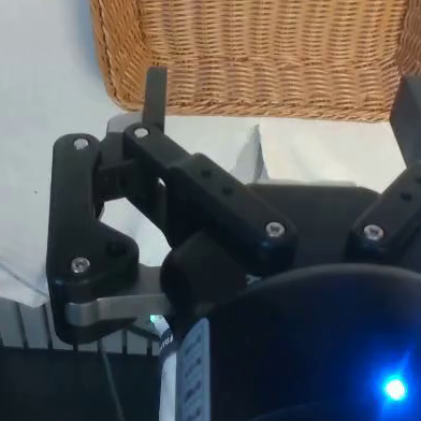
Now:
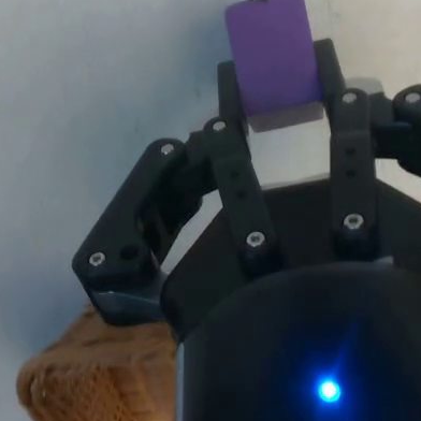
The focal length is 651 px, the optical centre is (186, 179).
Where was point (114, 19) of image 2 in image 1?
out of view
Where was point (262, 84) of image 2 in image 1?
out of view
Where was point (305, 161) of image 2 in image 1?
out of view
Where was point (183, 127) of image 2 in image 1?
out of view
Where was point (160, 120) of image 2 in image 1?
out of view
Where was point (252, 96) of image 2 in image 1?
out of view
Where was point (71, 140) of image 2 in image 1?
out of view
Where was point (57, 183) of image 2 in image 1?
out of view
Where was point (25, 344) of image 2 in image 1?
out of view
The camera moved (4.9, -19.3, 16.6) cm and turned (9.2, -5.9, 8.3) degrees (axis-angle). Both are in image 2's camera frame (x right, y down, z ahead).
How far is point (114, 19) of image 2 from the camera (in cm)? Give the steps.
Same point in image 1: out of view, so can't triangulate
Depth ≈ 28.9 cm
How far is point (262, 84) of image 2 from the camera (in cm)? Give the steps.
Same point in image 1: out of view, so can't triangulate
Depth ≈ 20.6 cm
